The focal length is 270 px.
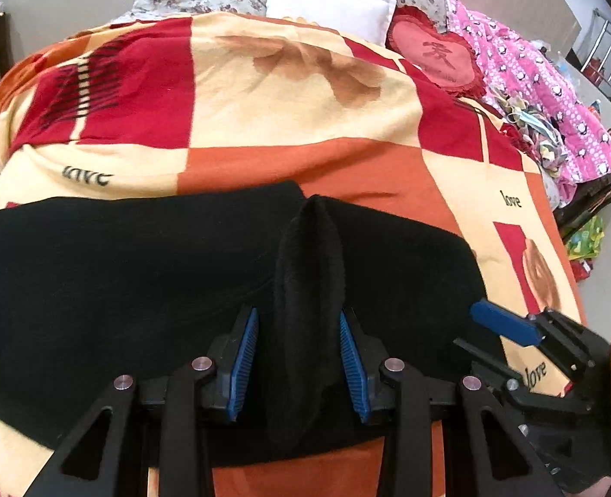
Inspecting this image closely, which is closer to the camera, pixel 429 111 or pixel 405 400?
pixel 405 400

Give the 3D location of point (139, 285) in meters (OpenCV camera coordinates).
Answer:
(-0.083, 0.018, 0.114)

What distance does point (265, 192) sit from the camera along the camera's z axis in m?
0.161

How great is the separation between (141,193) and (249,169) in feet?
0.259

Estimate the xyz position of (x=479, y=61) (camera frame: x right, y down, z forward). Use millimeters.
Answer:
(729, -771, 717)

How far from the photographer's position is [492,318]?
145 millimetres

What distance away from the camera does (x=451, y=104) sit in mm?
279

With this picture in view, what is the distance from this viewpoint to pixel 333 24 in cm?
52.6

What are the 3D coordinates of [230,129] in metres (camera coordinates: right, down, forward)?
(-0.066, -0.105, 0.211)

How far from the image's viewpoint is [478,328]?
153mm

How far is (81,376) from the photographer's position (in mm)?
83

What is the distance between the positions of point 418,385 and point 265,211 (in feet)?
0.392

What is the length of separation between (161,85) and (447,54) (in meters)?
0.907

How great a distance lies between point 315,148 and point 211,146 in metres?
0.088

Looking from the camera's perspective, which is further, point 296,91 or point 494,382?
point 296,91

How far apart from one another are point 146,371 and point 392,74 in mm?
351

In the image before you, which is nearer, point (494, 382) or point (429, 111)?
point (494, 382)

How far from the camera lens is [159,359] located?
101 millimetres

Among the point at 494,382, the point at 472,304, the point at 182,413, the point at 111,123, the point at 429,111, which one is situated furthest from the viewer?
the point at 429,111

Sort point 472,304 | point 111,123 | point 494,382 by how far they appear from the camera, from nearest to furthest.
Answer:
1. point 494,382
2. point 472,304
3. point 111,123

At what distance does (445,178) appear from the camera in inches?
10.71

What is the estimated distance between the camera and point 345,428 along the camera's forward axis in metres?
0.108

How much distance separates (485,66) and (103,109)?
1.308 metres
